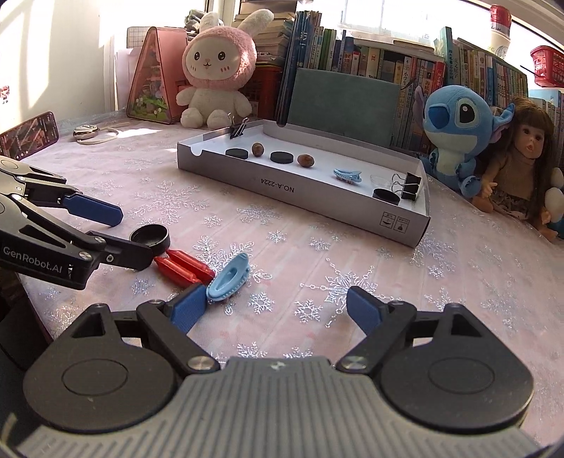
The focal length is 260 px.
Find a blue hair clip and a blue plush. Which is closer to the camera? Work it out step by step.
Blue hair clip: pixel (233, 276), depth ≈ 16.9 cm
Blue plush: pixel (457, 119), depth ≈ 32.4 cm
Comparison: 16.9 < 32.4
Closer: blue hair clip
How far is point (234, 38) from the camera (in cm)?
42.4
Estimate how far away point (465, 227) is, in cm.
27.9
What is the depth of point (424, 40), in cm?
52.1
